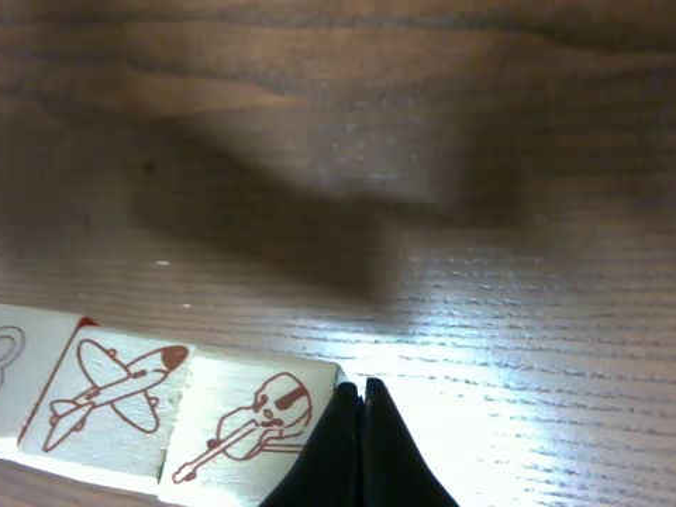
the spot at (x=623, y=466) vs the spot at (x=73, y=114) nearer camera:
the spot at (x=623, y=466)
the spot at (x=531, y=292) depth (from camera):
13 centimetres
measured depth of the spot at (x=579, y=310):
13 centimetres
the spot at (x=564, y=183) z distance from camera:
12 centimetres
